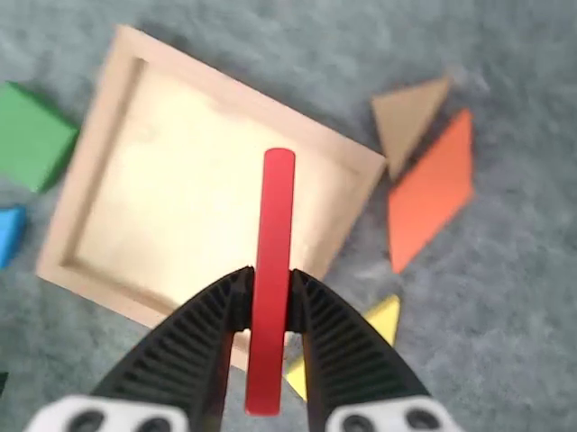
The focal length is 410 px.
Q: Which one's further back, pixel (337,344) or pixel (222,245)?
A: pixel (222,245)
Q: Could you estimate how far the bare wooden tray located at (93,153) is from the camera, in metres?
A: approximately 0.182 m
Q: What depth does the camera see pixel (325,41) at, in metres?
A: approximately 0.175 m
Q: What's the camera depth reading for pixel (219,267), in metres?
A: approximately 0.199 m
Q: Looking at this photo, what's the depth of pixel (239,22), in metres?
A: approximately 0.174 m
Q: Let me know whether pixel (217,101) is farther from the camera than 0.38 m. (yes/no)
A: no
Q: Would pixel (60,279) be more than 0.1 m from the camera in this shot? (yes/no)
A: yes
